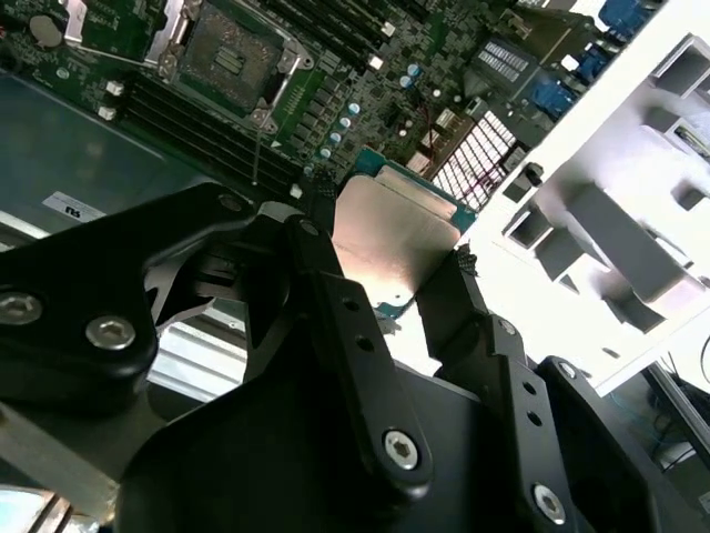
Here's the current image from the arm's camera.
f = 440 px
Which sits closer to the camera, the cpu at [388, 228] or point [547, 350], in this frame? The cpu at [388, 228].
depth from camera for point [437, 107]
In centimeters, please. 32.4 centimeters.
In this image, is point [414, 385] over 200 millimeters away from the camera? Nope.
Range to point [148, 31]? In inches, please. 11.8 inches.
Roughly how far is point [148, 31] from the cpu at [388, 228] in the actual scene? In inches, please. 10.4 inches.
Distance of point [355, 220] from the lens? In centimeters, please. 14.4 centimeters.
